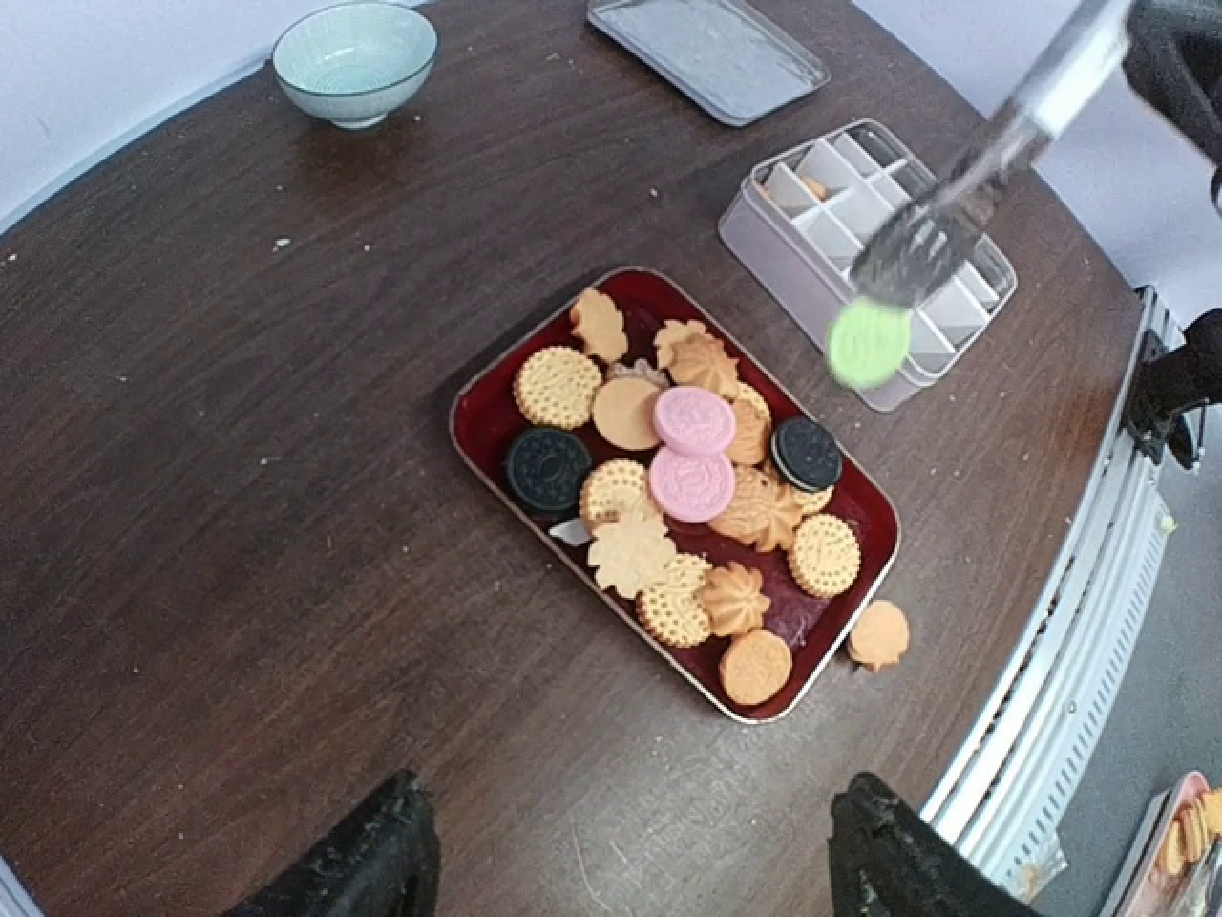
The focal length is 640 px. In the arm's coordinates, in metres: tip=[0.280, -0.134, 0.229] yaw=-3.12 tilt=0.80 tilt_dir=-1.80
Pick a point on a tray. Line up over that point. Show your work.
Tray: pixel (862, 526)
Spot straight below the gripper: (521, 734)
Error right in the picture ≈ 0.201 m
Error up in the picture ≈ 0.119 m
Picture right, in the arm's axes = (cos(yaw), sin(yaw)) = (cos(-3.12), sin(-3.12)) = (-1.000, -0.022)
Picture up, in the arm's axes = (-sin(yaw), cos(yaw)) = (0.022, -1.000)
Move = error right × picture right + error up × picture up = 0.201 × (-1.000, -0.022) + 0.119 × (0.022, -1.000) = (-0.198, -0.123) m
Goal = tip + move = (0.280, -0.134) + (-0.198, -0.123) = (0.082, -0.257) m
Distance to move = √((-0.198)² + (-0.123)²) = 0.233 m
Lined up to begin with (within 0.02 m)? 0.233 ≥ 0.02, so no
